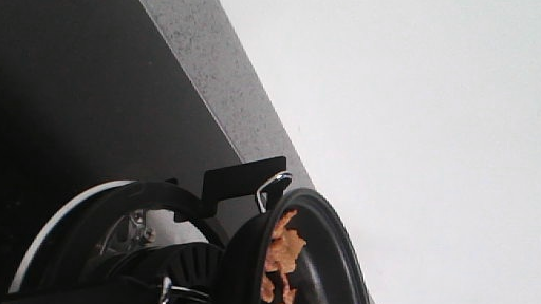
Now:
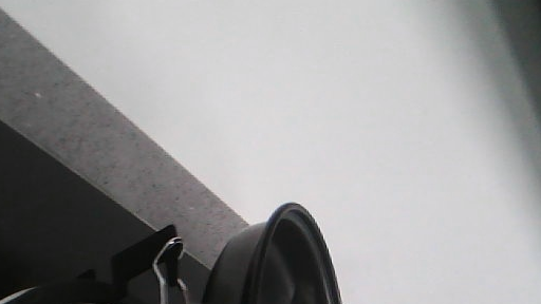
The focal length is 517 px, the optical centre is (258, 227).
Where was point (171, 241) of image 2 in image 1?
[279, 174]
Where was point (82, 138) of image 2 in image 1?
[193, 38]
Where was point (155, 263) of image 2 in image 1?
[259, 191]
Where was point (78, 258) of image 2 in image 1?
[170, 162]
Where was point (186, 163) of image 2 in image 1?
[273, 95]
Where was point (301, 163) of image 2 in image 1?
[390, 130]
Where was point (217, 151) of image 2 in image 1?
[309, 92]
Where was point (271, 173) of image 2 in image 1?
[354, 131]
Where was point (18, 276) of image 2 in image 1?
[119, 163]
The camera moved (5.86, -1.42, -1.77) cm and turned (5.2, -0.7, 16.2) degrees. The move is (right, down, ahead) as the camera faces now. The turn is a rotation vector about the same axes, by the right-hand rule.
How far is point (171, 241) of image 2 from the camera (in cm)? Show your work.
Match in image 1: (279, 174)
Lens distortion: small
Without the rotation = (279, 174) rotated by (-5.2, 0.7, -16.2) degrees = (276, 216)
Parallax in x = 276 - 171 = 105 px
Pixels from centre = 276 - 258 = 18 px
Depth = (focal length * move right - pixels from centre * move ahead) / parallax = (517 * 5.86 - 18 * (-1.77)) / 105 = (3029.62 - (-31.86)) / 105 = 3061.48 / 105 = 29.2 cm
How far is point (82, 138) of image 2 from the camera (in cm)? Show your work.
Match in image 1: (193, 38)
Lens distortion: small
Without the rotation = (193, 38) rotated by (-5.2, 0.7, -16.2) degrees = (159, 113)
Parallax in x = 159 - 82 = 77 px
Pixels from centre = 159 - 258 = -99 px
Depth = (focal length * move right - pixels from centre * move ahead) / parallax = (517 * 5.86 - (-99) * (-1.77)) / 77 = (3029.62 - 175.23) / 77 = 2854.39 / 77 = 37.1 cm
